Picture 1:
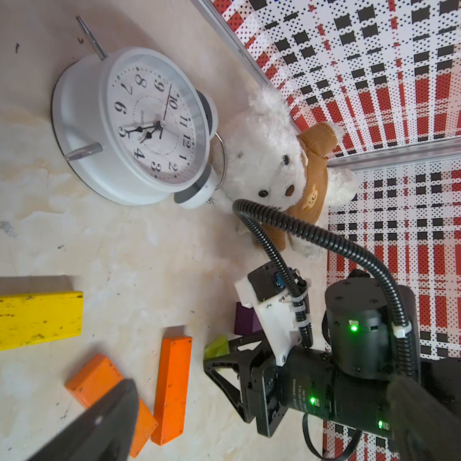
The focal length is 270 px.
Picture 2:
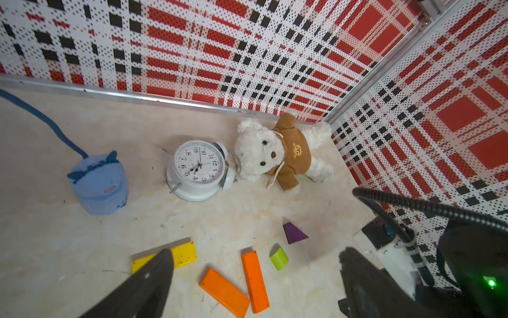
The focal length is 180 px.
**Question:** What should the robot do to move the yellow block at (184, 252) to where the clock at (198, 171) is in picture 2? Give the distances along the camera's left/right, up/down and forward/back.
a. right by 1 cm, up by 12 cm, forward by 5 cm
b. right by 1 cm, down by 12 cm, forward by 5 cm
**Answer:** a

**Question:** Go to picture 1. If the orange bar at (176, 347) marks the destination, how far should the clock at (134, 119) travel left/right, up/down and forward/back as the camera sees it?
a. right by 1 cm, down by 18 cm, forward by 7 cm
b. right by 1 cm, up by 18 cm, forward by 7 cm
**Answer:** a

